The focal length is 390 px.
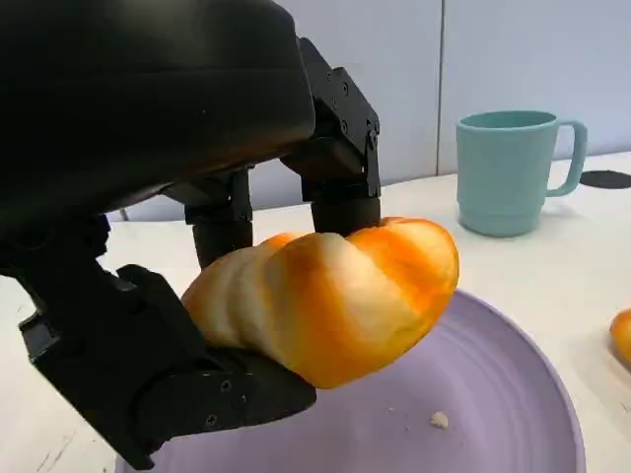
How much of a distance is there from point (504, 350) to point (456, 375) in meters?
0.029

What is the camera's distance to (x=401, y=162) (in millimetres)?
489

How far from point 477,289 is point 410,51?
0.275 meters

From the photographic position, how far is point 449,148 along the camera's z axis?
0.485 m

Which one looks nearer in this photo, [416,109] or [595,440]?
[595,440]

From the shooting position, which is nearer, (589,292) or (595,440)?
(595,440)

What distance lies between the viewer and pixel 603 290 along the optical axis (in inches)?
10.53

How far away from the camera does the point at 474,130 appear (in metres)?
0.314

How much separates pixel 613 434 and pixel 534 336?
6.7cm

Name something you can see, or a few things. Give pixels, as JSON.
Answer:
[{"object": "bread", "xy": [330, 297]}]

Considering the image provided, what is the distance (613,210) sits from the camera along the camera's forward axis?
0.374 m

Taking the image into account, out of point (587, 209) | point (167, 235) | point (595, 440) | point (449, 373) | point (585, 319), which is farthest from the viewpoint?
point (167, 235)

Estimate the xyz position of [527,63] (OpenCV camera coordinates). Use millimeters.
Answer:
(235, -199, 436)

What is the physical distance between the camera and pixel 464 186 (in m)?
0.350

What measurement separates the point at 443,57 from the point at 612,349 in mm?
336

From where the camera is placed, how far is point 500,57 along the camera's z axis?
1.410ft

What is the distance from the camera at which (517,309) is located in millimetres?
260

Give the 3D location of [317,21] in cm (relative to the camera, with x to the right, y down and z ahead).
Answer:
(-0.3, -22.2, 39.3)
